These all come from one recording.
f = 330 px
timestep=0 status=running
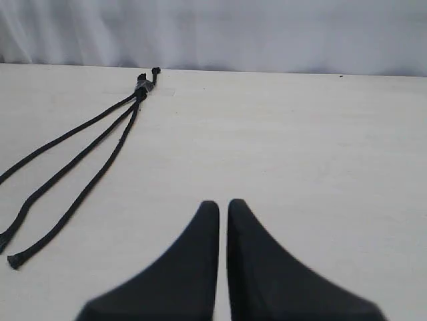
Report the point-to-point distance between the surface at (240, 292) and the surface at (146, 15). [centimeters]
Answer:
67.6 centimetres
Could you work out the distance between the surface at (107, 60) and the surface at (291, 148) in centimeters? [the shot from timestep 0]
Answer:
48.7 centimetres
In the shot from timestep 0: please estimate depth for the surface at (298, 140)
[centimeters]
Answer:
48.6 centimetres
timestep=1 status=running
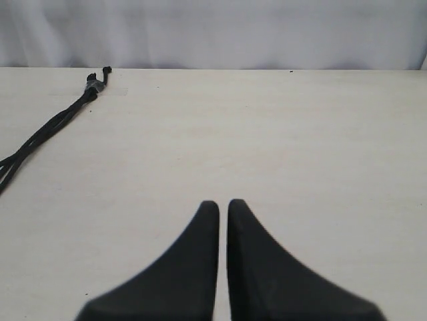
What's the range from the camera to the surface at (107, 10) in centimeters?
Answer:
64.1 centimetres
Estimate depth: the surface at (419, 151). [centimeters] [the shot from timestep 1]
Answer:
46.2 centimetres
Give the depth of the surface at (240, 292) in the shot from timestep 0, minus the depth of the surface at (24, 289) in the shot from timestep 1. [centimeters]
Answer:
-21.8 centimetres
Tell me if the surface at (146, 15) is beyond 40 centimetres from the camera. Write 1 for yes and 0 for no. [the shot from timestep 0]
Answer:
1
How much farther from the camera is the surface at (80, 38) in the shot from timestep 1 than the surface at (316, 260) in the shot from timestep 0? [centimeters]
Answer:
35.9 centimetres
